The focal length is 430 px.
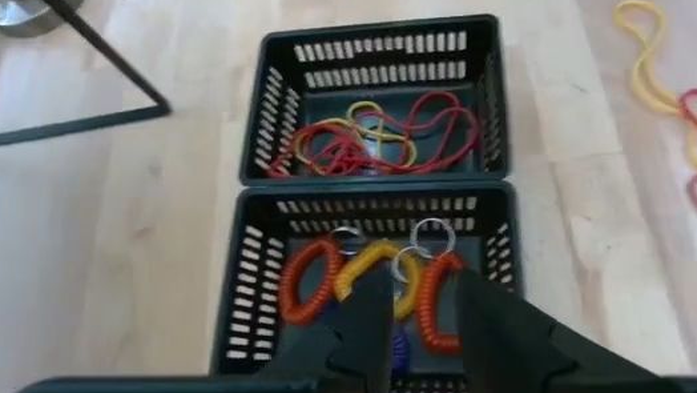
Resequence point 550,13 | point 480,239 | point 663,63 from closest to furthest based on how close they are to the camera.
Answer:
point 480,239, point 663,63, point 550,13

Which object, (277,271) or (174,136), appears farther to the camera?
(174,136)

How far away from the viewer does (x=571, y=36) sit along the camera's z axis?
308 millimetres

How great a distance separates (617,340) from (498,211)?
0.101 meters

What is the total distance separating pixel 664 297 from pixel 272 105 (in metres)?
0.267

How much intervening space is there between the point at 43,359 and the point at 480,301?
0.334 meters

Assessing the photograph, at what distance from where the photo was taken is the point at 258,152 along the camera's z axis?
0.901 ft

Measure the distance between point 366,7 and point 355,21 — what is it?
0.056ft

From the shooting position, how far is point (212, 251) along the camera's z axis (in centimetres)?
30.7

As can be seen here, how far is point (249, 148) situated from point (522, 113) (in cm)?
18.5

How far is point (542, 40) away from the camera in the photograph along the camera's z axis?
31.2 centimetres

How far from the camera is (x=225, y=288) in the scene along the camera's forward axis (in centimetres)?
23.4

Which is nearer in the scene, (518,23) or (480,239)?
(480,239)

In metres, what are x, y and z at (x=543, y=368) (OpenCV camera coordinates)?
(0.027, 0.024, 0.058)

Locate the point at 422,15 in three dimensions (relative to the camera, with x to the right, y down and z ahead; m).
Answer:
(0.060, -0.146, 0.346)

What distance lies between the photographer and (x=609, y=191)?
10.23 inches

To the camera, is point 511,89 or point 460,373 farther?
point 511,89

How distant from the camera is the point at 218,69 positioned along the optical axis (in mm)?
370

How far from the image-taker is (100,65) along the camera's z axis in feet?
1.320

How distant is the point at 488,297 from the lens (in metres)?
0.084

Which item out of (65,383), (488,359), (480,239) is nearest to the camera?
(65,383)

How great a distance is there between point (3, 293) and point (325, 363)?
1.219 ft

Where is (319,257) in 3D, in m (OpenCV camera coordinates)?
(-0.018, 0.040, 0.280)
